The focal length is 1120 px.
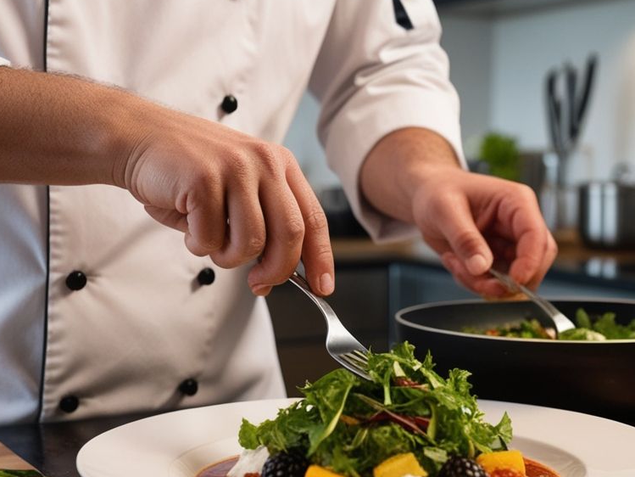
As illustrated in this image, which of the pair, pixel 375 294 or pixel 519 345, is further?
pixel 375 294

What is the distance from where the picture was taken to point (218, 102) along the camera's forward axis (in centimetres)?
129

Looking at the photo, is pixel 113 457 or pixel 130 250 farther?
pixel 130 250

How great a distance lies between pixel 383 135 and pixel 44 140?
0.66 meters

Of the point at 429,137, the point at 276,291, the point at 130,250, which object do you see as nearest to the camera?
the point at 130,250

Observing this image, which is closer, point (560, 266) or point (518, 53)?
point (560, 266)

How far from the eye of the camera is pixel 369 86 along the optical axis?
1506mm

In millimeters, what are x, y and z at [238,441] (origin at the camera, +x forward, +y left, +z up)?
(884, 62, -161)

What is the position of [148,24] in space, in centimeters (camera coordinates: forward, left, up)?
(122, 18, 23)

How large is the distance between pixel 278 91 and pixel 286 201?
582mm

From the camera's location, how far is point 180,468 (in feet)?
2.70

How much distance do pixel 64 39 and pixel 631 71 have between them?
257cm

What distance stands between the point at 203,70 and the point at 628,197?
187cm

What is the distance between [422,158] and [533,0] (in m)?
2.34

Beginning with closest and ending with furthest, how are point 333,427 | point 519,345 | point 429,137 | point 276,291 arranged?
1. point 333,427
2. point 519,345
3. point 429,137
4. point 276,291

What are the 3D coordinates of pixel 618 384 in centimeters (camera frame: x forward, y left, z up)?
(101, -27, -13)

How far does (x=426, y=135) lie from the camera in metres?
1.46

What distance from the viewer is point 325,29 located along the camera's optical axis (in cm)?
145

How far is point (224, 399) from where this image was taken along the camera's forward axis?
1330 millimetres

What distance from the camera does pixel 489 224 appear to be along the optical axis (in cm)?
132

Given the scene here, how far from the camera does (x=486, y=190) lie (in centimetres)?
130

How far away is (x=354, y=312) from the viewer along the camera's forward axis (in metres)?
2.91

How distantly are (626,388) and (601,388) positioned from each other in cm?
2
